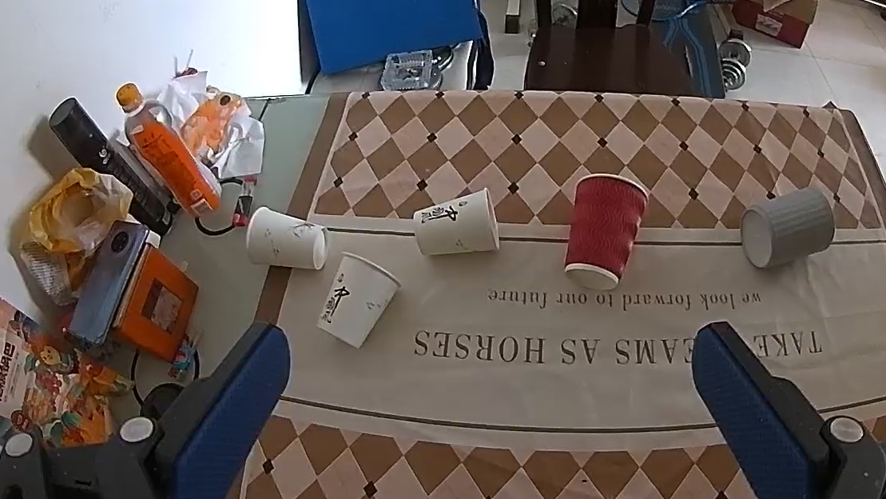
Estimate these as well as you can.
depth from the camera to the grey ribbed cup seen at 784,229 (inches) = 19.2
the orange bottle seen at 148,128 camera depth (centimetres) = 49.6
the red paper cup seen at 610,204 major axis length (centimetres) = 12.7
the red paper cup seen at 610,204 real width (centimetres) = 7.5
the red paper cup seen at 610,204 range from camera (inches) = 20.6
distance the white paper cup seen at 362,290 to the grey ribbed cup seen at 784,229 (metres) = 0.475
